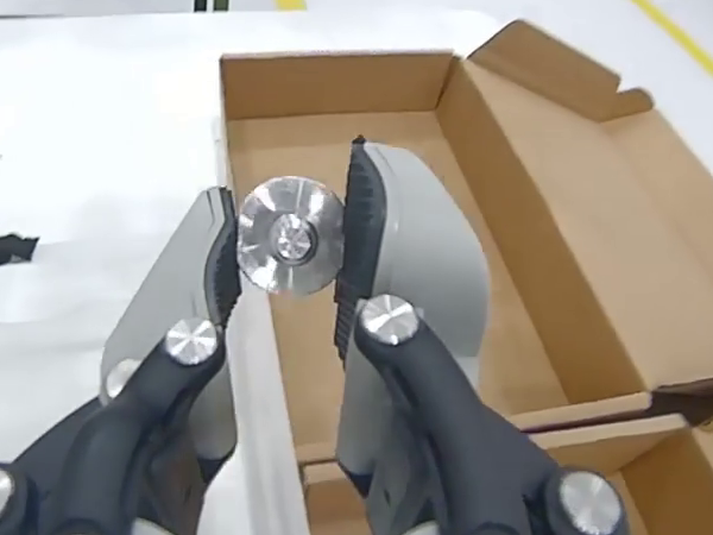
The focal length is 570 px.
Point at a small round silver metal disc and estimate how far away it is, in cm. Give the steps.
Location: (290, 238)
Edge pixels: (289, 176), (289, 293)
Apparent size = 293 - 176 = 117 px
Real size: about 2.7 cm
Distance from the camera = focal length * real size / apparent size = 570 * 2.7 / 117 = 13.2 cm
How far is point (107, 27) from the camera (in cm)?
58.9
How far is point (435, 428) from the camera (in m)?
0.077
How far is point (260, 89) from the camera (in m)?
0.501
